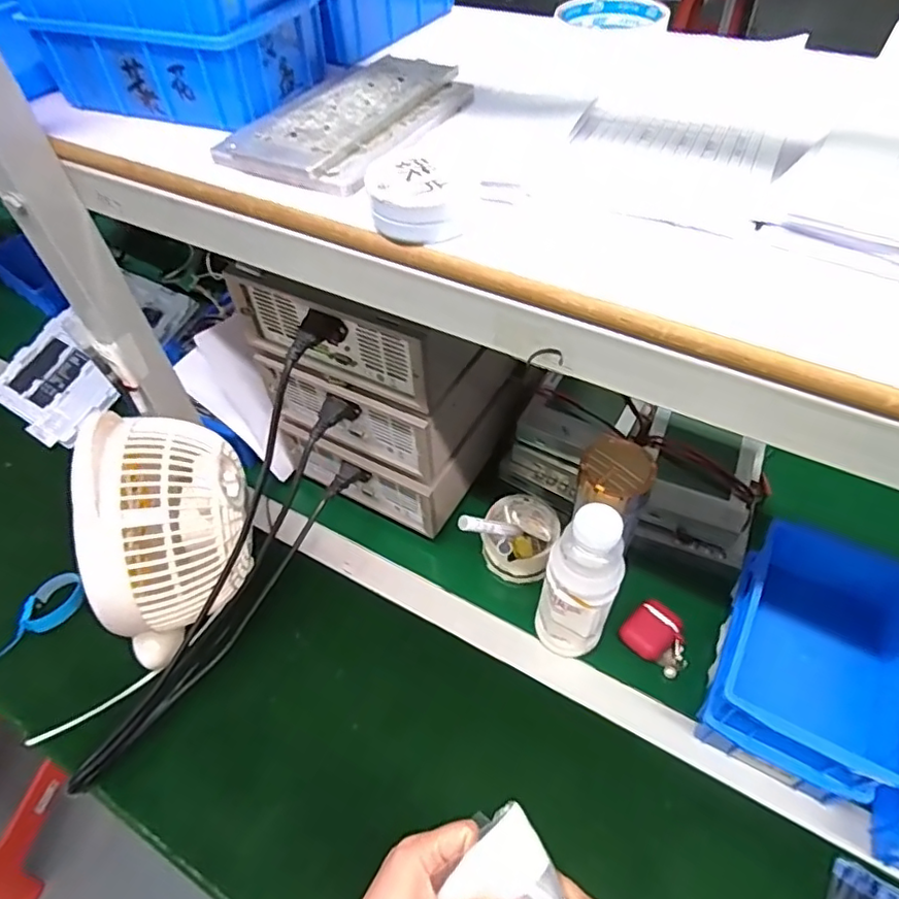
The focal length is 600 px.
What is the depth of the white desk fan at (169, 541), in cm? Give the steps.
Edge pixels: (158, 417), (158, 670)
Real span ≈ 24.9 cm
Apparent span = 670 - 417 = 253 px
Depth = focal length · real span / apparent span = 600 · 24.9 / 253 = 59.1 cm
